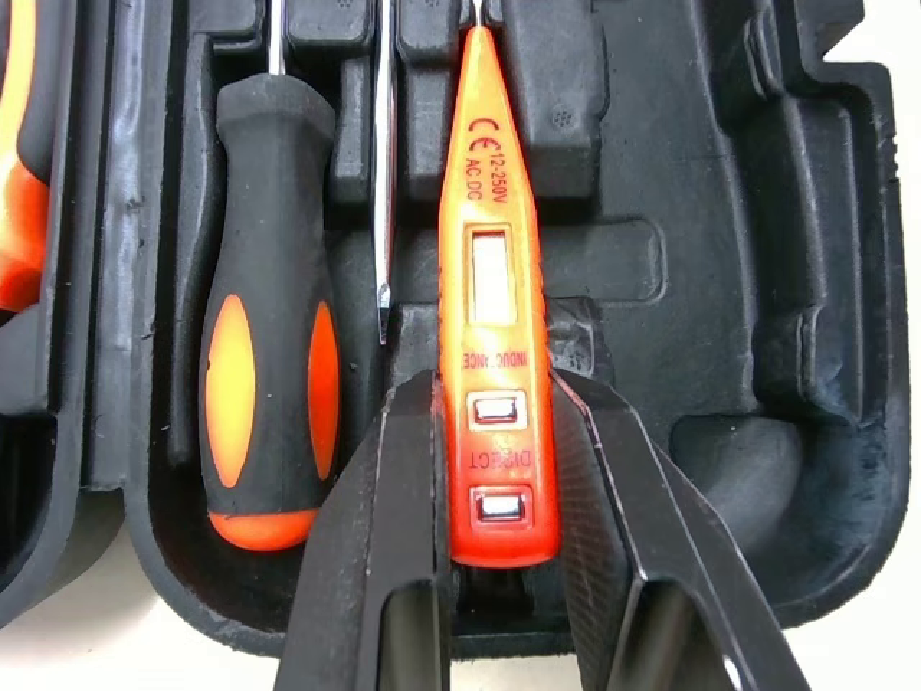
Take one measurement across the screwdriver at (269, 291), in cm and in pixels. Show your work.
True span ≈ 9.9 cm
Edge pixels: (269, 39), (269, 550)
Span in the image = 550 - 39 = 511 px
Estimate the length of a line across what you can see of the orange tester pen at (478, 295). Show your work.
True span ≈ 1.8 cm
Edge pixels: (439, 298), (543, 292)
Span in the image = √((543 - 439)² + (298 - 292)²) = 104 px
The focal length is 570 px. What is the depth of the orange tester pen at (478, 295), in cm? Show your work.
Depth = focal length · true span / span in the image = 570 · 1.8 / 104 = 9.9 cm
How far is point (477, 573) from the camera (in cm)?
9.2
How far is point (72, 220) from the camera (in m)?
0.102
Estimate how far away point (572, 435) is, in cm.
8.0
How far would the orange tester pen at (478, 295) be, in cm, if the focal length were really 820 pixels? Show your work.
Depth = focal length · true span / span in the image = 820 · 1.8 / 104 = 14.2 cm
